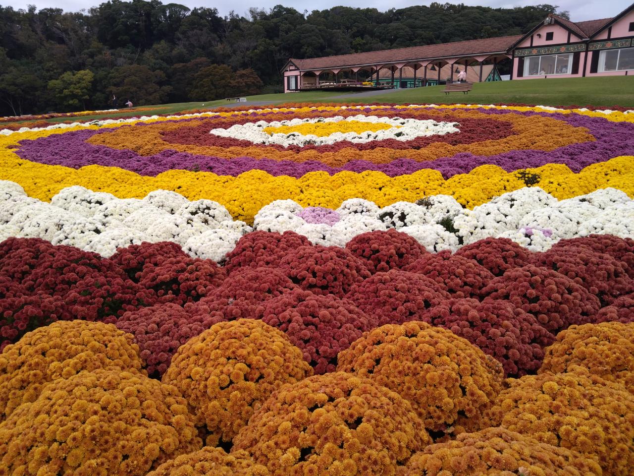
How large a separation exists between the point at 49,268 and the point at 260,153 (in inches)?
319

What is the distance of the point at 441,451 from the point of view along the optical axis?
7.93ft

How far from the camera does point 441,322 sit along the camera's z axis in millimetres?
4055

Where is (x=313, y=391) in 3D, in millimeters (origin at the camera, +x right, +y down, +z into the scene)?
(-21, 1022, 2904)

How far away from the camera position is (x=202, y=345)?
11.2ft

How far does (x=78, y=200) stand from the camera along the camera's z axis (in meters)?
8.05

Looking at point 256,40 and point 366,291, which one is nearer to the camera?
point 366,291

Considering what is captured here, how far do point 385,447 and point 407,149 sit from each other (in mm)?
10441

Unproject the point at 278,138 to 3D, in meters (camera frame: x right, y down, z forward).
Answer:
(-1.32, -3.36, 14.74)

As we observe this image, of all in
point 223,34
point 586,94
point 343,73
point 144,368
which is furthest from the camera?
point 223,34

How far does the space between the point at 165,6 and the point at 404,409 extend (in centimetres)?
8800

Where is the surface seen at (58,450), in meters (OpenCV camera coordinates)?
(-1.50, 1.23, 2.52)

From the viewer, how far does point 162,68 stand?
6162 cm

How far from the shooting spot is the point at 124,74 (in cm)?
5441

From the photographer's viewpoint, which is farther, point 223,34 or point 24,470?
point 223,34

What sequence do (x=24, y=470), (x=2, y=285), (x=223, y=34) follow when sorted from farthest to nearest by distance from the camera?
1. (x=223, y=34)
2. (x=2, y=285)
3. (x=24, y=470)

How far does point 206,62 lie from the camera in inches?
2438

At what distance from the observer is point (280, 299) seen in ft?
14.2

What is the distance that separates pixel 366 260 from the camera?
5691 millimetres

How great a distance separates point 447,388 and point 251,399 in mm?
1399

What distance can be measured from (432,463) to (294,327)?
1.82m

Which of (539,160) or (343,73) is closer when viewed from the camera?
(539,160)

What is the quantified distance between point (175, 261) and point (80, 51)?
74681 mm
